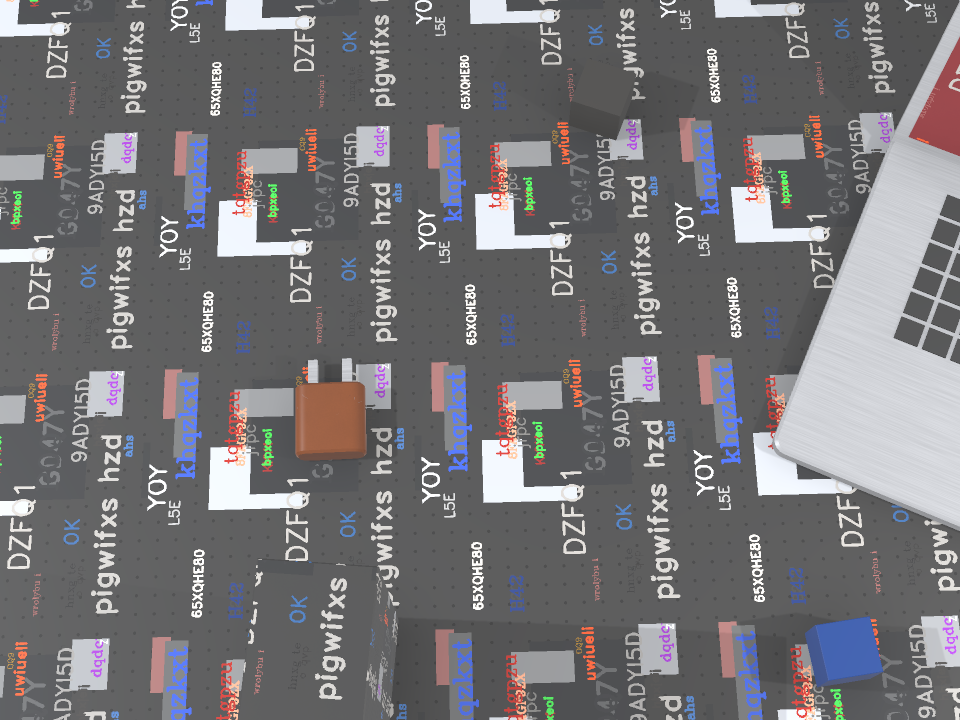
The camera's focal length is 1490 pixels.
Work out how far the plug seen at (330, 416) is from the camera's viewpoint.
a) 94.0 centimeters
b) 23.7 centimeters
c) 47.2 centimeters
a
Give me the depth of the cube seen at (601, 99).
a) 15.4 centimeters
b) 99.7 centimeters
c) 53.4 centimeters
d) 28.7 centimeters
b
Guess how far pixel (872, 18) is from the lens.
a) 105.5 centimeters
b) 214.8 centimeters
a
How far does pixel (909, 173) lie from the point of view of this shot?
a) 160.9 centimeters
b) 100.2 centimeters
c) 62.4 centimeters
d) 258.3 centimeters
b
